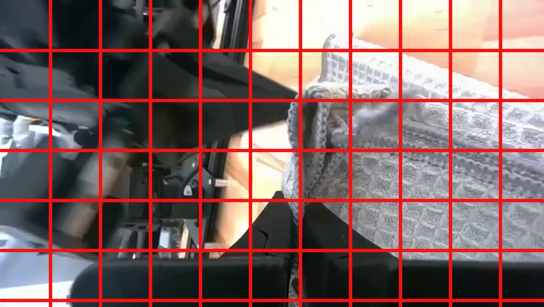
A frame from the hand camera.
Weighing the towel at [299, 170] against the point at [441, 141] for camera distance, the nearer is the towel at [299, 170].
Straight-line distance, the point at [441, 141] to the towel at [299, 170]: 7.1cm.
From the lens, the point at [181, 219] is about 43.6cm away.
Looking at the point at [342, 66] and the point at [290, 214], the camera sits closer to the point at [290, 214].
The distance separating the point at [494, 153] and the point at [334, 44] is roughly 12.5cm.
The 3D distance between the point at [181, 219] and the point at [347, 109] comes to 39.3cm.
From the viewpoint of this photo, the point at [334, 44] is 19.6cm away.
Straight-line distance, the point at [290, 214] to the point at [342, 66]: 13.8cm.
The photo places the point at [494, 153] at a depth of 11.0cm.
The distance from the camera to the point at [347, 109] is 10.3cm.
